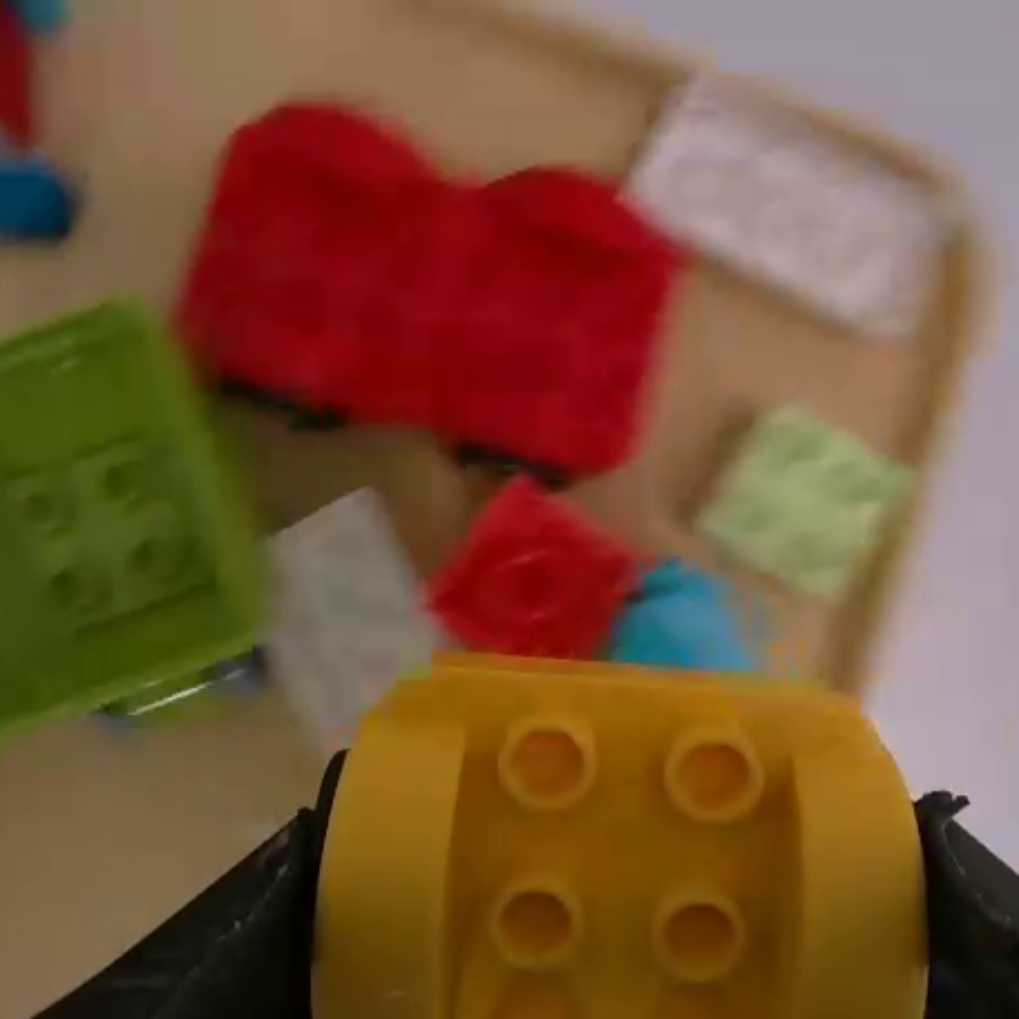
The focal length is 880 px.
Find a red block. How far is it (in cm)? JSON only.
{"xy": [537, 582], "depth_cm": 16.5}
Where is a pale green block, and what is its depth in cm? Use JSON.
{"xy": [805, 497], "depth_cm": 17.4}
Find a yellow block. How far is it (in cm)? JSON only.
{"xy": [597, 870], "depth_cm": 8.1}
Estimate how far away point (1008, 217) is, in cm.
19.6
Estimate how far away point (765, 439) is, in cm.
18.0
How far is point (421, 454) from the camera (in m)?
0.18
